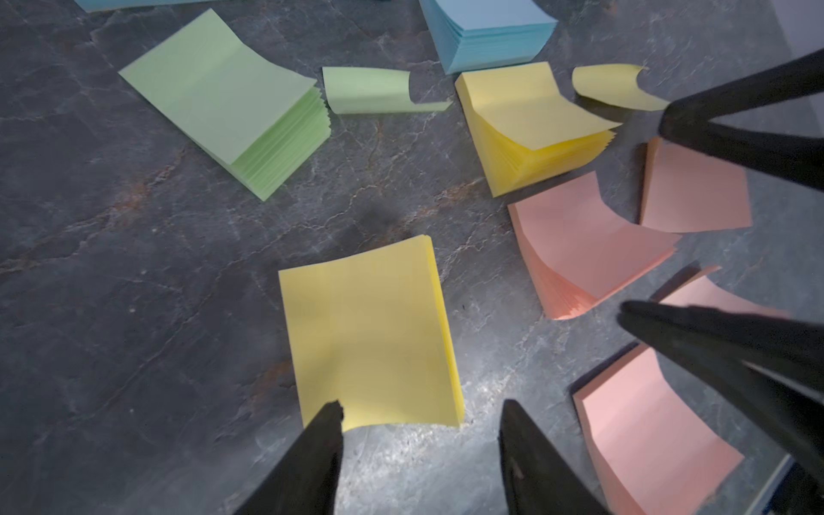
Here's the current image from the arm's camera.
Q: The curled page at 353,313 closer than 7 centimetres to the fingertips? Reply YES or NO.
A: YES.
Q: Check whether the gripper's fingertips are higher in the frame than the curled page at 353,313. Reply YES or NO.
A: NO.
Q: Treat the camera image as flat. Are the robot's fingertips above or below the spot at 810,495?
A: Above.
